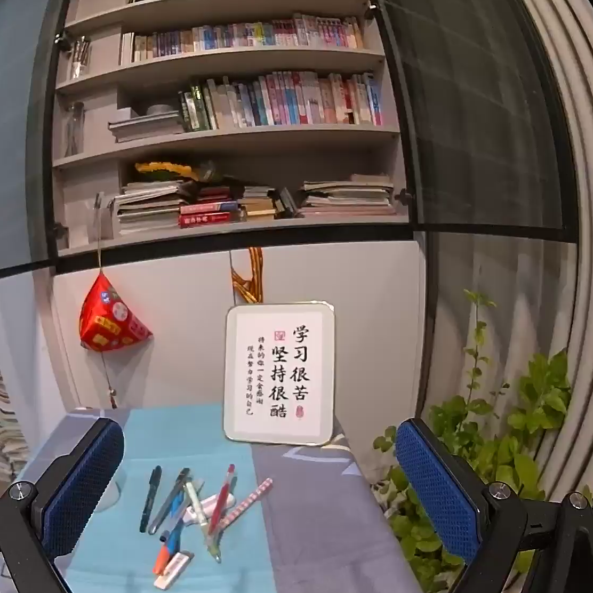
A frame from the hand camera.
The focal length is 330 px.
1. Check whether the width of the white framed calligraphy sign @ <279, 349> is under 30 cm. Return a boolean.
true
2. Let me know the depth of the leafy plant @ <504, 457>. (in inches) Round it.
The depth is 19 in.
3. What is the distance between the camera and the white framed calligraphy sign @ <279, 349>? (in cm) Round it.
Depth: 56 cm.
